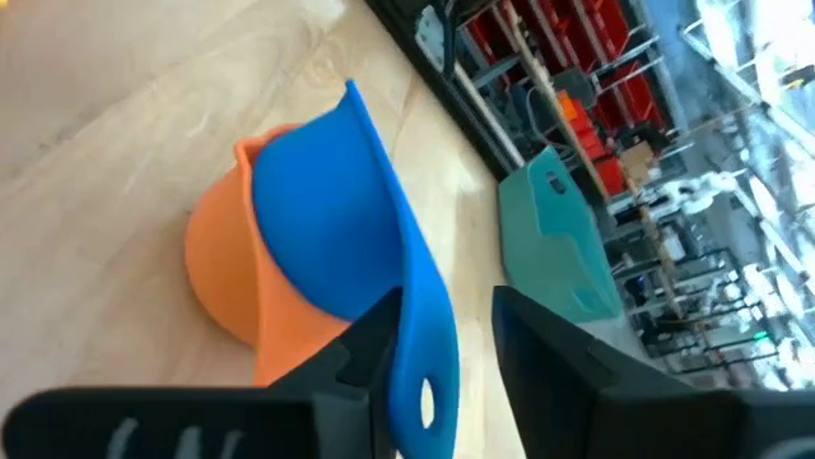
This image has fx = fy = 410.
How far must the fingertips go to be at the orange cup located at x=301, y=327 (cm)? Around 4.4 centimeters.
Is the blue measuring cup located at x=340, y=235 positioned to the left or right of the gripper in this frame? Left.
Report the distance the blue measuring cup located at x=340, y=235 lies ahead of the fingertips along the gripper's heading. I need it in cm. Around 0.8 centimeters.
